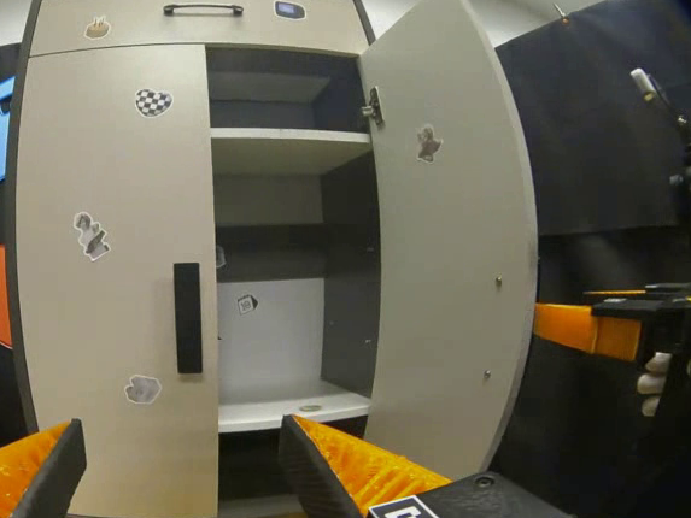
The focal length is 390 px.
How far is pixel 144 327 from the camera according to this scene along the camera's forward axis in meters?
0.392

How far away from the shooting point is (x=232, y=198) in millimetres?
688

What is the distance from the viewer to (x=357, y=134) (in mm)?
513

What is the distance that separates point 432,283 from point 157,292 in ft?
1.014

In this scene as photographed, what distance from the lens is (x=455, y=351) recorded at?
0.376 metres

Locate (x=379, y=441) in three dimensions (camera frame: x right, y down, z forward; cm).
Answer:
(7.3, 29.0, 50.6)

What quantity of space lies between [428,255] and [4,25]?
1665 millimetres

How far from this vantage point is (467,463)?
322 millimetres

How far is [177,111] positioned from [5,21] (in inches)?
53.45

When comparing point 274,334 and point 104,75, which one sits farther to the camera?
point 274,334

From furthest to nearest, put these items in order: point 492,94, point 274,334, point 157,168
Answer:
1. point 274,334
2. point 157,168
3. point 492,94

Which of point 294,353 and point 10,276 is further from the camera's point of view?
point 294,353

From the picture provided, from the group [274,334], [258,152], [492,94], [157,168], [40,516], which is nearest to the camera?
[40,516]

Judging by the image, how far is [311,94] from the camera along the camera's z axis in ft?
2.177

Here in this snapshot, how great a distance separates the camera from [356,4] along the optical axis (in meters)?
0.512

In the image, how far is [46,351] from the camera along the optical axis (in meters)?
0.340

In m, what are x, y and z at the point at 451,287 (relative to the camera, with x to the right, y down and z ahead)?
(0.111, 0.031, 0.386)

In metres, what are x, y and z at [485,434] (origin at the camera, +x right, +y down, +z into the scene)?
(0.147, 0.173, 0.310)

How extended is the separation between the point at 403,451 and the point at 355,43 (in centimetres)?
63.6

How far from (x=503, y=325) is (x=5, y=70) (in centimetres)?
120.8

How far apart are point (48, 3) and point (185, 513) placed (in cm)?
92.0

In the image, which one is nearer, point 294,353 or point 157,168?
point 157,168

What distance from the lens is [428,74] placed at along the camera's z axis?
369 millimetres
